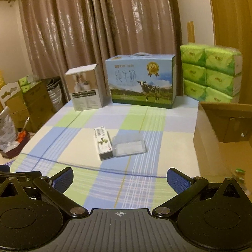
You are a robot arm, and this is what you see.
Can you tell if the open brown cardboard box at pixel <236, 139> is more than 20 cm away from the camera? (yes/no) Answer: yes
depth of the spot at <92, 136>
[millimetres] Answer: 477 mm
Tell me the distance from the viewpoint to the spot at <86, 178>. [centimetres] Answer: 33.7 cm
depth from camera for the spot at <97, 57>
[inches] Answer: 52.9 in
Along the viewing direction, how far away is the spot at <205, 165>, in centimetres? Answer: 26.0 cm
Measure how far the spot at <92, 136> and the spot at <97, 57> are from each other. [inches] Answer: 45.4 in
